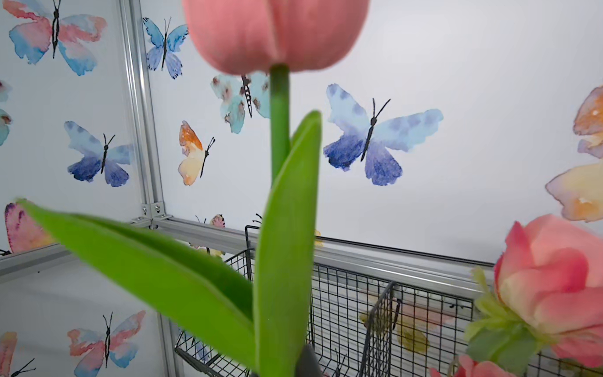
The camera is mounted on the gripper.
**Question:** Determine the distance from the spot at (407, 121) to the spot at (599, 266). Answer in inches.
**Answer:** 8.6in

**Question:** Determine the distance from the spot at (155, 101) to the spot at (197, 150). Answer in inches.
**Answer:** 5.6in

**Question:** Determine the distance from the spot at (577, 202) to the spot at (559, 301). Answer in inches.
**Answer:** 6.8in

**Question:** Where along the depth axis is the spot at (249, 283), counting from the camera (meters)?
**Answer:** 0.082m

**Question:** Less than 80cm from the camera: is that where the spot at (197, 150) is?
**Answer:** yes

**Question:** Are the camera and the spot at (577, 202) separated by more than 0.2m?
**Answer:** yes

